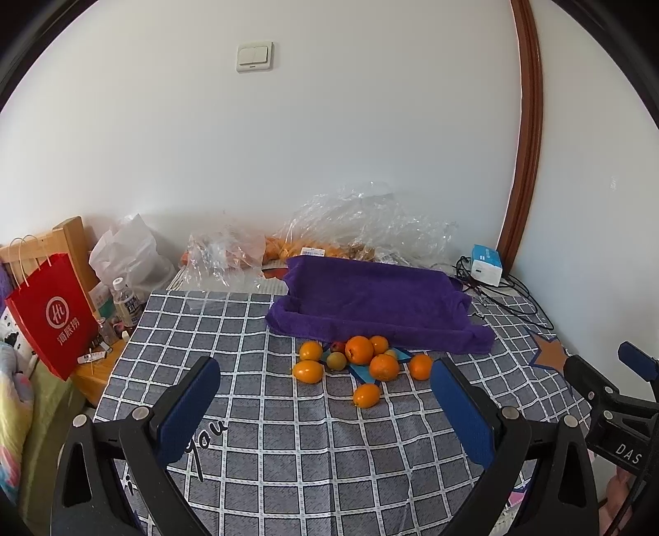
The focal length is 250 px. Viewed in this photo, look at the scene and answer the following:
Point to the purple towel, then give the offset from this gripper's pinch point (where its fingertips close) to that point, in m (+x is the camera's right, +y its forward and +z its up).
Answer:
(378,301), offset (0.104, 0.355, 0.006)

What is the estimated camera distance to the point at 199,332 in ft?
1.253

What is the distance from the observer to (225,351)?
1.173 feet

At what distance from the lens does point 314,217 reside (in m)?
0.604

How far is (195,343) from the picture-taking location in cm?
36.1

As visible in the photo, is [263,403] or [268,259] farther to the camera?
[268,259]

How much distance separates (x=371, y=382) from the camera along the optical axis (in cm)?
33.3

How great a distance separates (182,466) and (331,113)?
0.716 meters

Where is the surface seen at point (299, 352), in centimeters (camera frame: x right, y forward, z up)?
(-3.7, 35.0, -9.4)

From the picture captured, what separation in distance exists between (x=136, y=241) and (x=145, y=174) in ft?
0.708

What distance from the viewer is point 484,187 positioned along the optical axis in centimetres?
61.3

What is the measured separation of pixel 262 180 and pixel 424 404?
59.2 centimetres

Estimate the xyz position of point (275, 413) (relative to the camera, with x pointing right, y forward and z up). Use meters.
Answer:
(-0.061, 0.279, -0.156)

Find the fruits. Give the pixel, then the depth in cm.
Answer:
(360, 351), 34.3 cm

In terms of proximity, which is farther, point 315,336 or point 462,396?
point 315,336

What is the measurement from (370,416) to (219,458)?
0.626ft

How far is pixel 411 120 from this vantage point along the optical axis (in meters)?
0.518

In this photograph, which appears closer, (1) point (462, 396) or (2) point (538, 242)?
(1) point (462, 396)

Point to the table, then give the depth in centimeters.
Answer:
(288, 446), 24.2 centimeters

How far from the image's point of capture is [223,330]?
39.4cm
